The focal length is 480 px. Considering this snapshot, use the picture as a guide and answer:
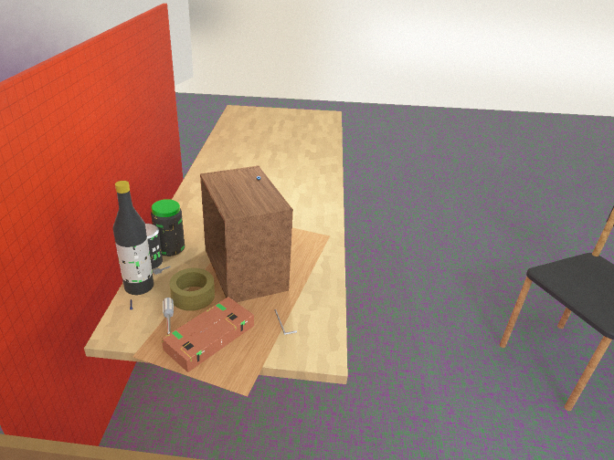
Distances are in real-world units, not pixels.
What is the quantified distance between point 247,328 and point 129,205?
15.58 inches

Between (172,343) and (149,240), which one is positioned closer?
(172,343)

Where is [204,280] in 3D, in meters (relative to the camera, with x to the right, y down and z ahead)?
(-0.264, 0.130, 1.213)

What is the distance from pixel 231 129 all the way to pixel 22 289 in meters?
1.20

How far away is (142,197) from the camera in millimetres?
2083

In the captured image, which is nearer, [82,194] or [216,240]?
[216,240]

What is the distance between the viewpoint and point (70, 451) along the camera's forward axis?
729mm

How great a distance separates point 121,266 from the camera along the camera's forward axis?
3.774ft

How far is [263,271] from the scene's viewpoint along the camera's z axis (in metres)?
1.18

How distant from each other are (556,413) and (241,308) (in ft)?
5.50

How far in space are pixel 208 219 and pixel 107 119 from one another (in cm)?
67.4

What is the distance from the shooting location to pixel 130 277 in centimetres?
116.1

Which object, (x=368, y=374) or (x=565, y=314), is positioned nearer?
(x=368, y=374)

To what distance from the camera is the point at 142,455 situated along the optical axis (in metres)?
0.73

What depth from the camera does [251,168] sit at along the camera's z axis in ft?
4.21

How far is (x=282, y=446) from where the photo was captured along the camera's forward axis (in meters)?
1.88

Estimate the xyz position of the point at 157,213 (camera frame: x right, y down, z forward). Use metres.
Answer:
(-0.402, -0.045, 1.258)
